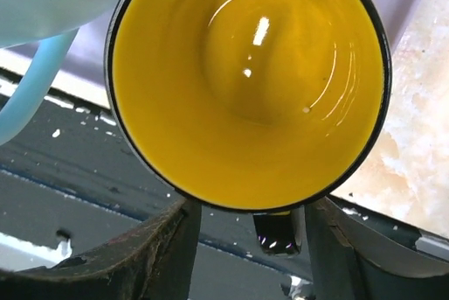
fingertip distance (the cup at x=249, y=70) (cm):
5.5
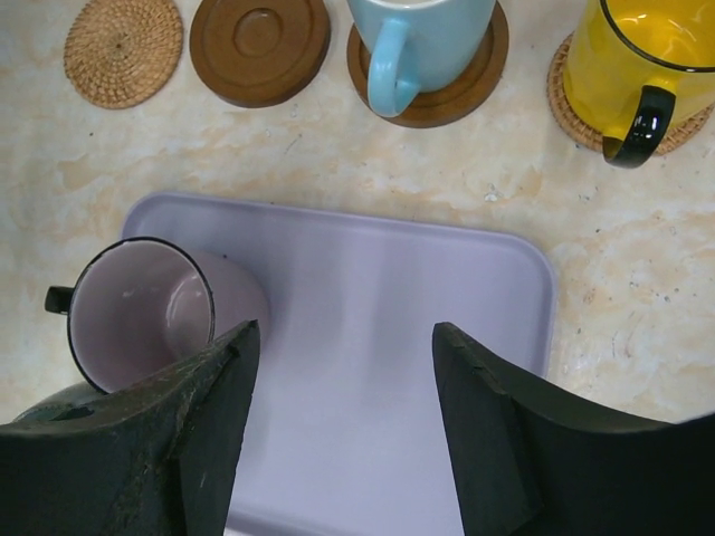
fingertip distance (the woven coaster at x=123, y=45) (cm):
33.9
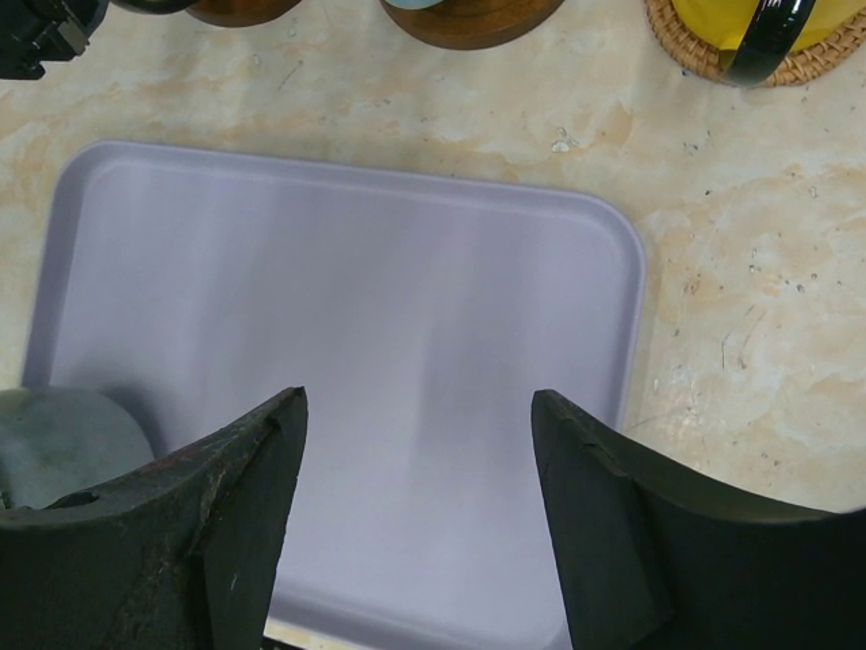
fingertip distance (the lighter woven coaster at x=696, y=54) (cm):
20.3
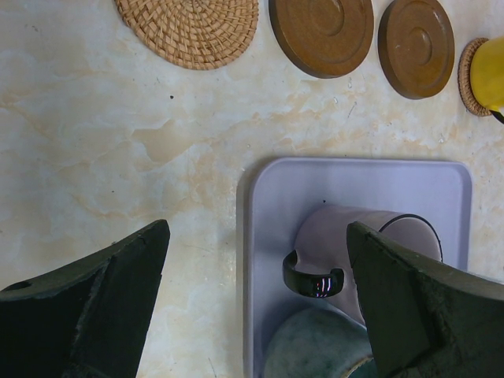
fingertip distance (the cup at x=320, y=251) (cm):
10.3
